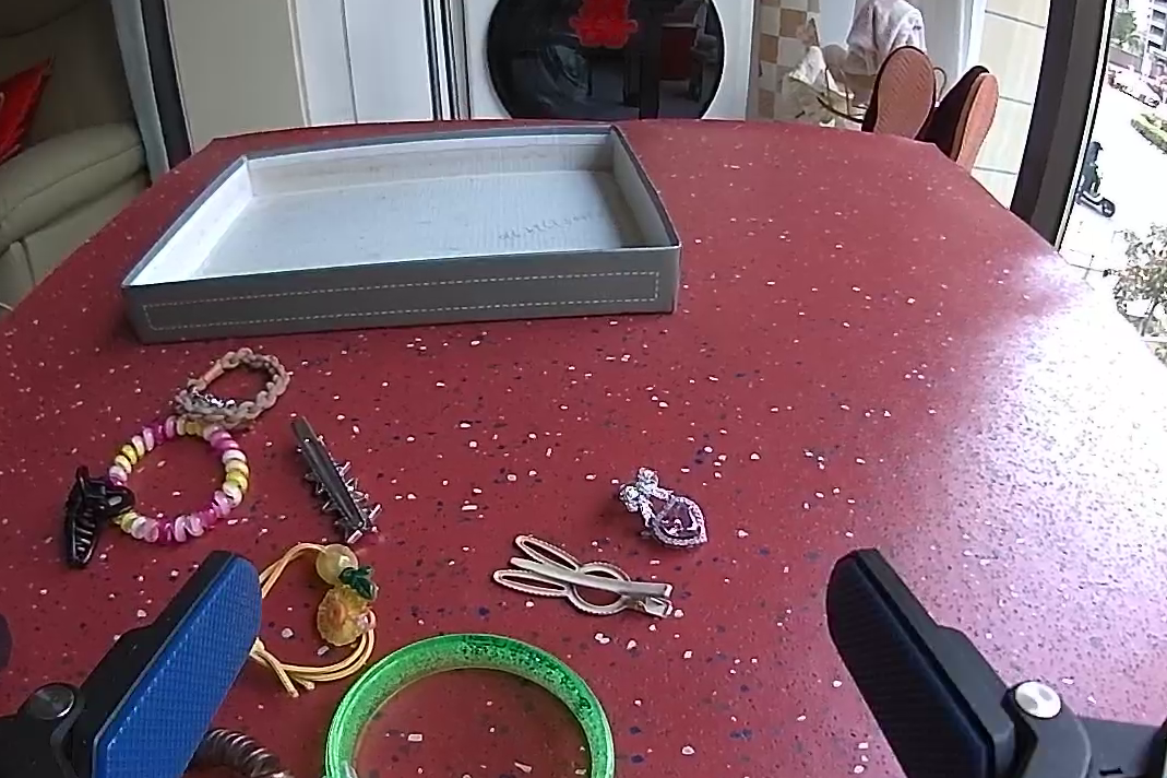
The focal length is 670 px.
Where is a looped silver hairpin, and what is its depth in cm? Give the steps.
Pixel: (670, 519)
Opposite edges: (624, 484), (705, 542)
Size in the image = √((705 - 624)² + (542 - 484)²) = 100 px
Actual size ≈ 3.4 cm
Distance = focal length × actual size / size in the image = 670 × 3.4 / 100 = 22.8 cm
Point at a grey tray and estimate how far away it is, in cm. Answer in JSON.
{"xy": [459, 223], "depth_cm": 41.4}
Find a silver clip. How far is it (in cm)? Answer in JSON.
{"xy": [544, 568], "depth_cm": 21.1}
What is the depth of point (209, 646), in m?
0.086
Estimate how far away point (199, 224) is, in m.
0.399
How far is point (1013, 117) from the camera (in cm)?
173.3
